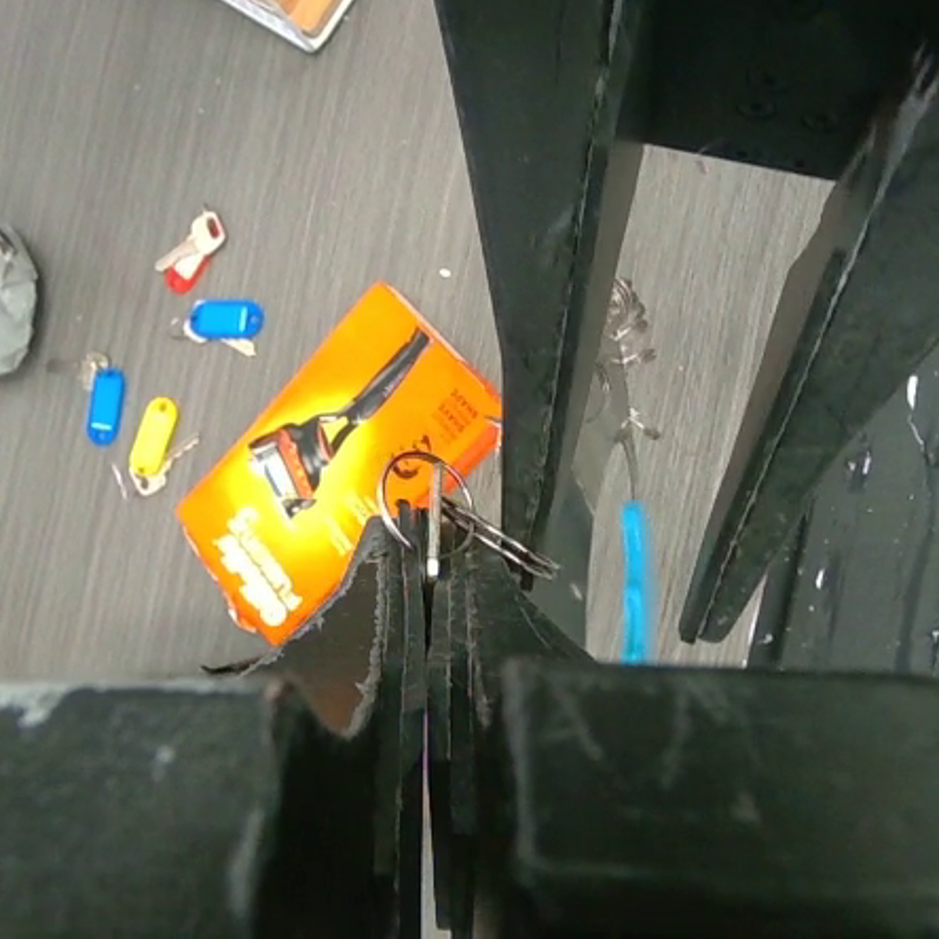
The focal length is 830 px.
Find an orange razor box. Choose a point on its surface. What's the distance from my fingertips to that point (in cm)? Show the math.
Where the fingertips would meet: at (433, 537), depth ≈ 14.9 cm
Orange razor box: at (273, 521), depth ≈ 44.2 cm
Ahead = object depth - fingertip depth = 44.2 - 14.9 = 29.3 cm
Right of the fingertips ≈ -9.1 cm
Down from the fingertips ≈ 2.7 cm
Total distance = √(ahead² + right² + down²) = √(29.3² + (-9.1)² + 2.7²) = 30.8 cm
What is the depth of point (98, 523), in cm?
51.0
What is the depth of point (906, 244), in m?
0.09
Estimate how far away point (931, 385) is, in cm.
35.9
